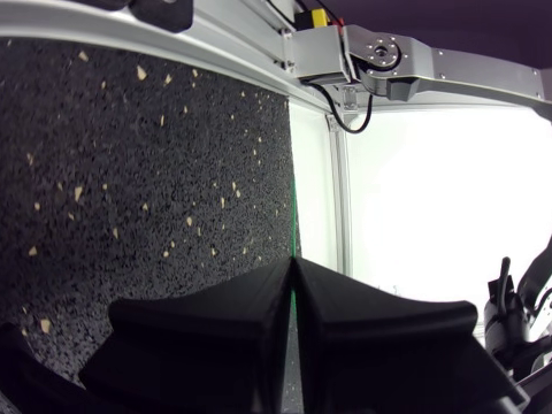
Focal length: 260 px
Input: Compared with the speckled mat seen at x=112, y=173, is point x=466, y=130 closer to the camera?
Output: No
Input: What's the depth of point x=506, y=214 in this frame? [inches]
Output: I'd say 20.9in.
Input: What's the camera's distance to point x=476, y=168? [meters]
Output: Looks like 0.544m.
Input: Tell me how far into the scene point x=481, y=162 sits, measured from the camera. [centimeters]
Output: About 53.5cm.
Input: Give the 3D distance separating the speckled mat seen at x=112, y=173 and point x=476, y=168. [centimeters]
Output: The distance is about 75.8cm.
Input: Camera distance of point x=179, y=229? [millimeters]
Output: The depth is 149mm.
